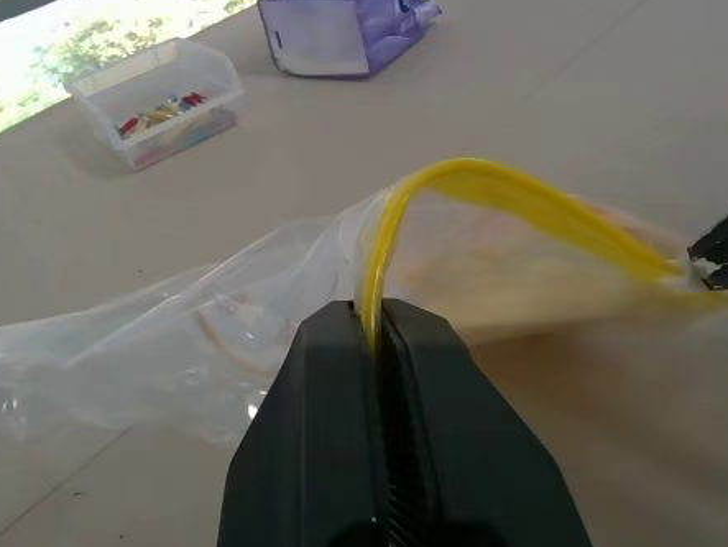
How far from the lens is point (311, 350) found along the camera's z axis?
0.256 ft

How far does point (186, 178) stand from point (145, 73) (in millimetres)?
123

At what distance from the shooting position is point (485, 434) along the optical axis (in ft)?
0.225

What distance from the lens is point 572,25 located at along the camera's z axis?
1.483ft

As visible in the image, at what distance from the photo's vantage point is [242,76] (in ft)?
1.610

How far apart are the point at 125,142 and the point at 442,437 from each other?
0.380m

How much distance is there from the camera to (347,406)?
0.228 feet

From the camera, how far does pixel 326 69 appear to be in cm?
45.8

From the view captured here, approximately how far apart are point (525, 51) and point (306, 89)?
14.7cm

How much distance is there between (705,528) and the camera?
0.595 feet

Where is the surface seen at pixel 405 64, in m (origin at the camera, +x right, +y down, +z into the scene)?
(0.028, -0.143, 0.449)

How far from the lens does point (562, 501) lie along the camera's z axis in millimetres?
64

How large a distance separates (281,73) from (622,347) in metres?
0.343

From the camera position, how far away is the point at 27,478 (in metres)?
0.226

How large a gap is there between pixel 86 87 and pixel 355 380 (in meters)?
0.456

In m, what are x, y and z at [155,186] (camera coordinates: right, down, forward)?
(-0.128, -0.053, 0.388)

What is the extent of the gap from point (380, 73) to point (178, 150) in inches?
5.82

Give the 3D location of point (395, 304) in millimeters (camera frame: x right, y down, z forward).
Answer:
(4, 5, 93)
